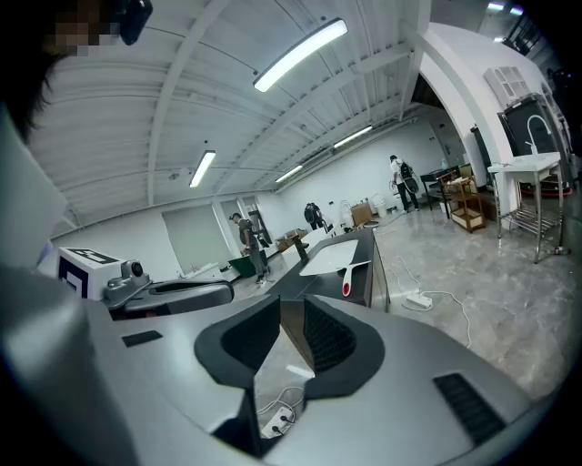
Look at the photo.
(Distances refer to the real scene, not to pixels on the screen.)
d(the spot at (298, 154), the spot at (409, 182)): 3.31 m
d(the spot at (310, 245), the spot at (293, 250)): 0.31 m
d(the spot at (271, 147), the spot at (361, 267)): 3.64 m
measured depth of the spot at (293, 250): 2.30 m
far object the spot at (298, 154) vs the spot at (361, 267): the spot at (298, 154)
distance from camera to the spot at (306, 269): 0.76 m
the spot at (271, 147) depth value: 3.26 m
